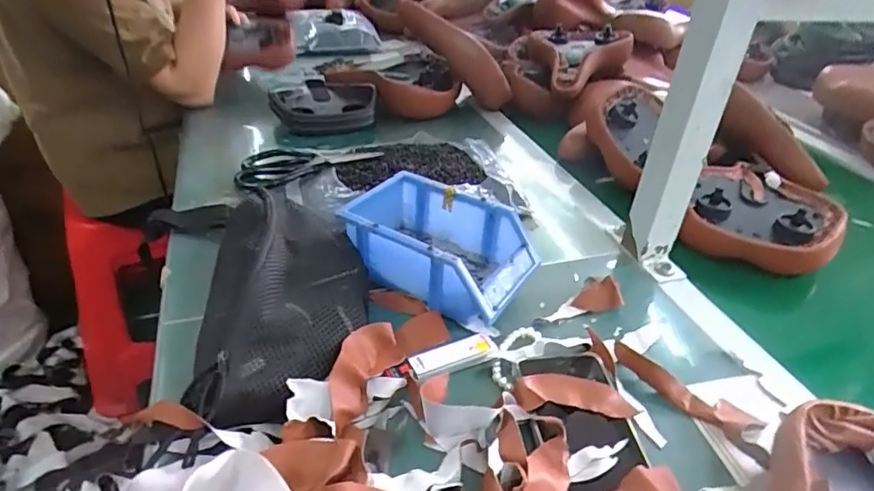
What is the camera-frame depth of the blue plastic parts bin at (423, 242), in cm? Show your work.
Opposite edges: (344, 205), (516, 292)
True span across the line of sight ≈ 19.5 cm
Apparent span = sqrt((516 - 344)^2 + (292 - 205)^2) = 193 px
Focal length ≈ 550 px
Depth = focal length * true span / apparent span = 550 * 19.5 / 193 = 55.6 cm
